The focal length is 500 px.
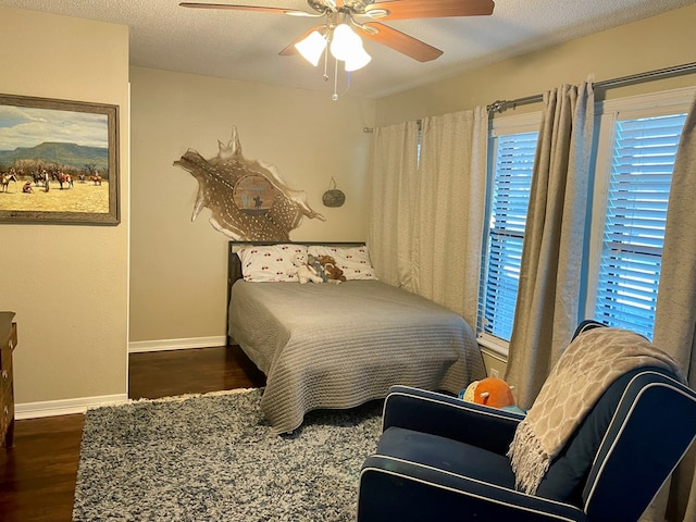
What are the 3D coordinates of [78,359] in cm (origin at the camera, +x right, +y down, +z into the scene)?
(-166, 61, 310)

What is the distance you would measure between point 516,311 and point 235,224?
2546mm

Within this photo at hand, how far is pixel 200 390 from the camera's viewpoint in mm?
3484

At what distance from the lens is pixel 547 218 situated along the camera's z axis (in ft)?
9.11

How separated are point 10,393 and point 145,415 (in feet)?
2.40

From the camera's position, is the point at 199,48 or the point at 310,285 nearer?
the point at 199,48

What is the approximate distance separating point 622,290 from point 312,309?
179cm

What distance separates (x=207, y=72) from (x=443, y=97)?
1.92m

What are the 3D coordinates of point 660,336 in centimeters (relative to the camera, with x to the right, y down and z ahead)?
(137, 33, 221)

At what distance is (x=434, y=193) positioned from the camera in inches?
154

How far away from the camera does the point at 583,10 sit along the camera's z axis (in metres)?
2.42

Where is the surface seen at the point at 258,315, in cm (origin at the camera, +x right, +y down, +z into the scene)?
(-63, 39, 354)

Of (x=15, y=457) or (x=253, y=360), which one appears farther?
(x=253, y=360)

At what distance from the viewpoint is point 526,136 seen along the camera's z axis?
3209mm

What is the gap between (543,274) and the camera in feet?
9.16

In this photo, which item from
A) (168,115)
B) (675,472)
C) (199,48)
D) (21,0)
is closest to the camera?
(675,472)

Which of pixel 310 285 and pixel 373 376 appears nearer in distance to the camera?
pixel 373 376

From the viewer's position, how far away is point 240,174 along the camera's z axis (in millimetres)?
4441

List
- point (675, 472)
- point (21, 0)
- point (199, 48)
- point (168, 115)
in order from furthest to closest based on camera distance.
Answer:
point (168, 115)
point (199, 48)
point (21, 0)
point (675, 472)

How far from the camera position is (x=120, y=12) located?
9.00ft

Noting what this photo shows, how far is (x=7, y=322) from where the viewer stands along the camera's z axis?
250 cm

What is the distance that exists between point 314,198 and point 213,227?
0.98 m

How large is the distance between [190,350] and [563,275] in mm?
3101
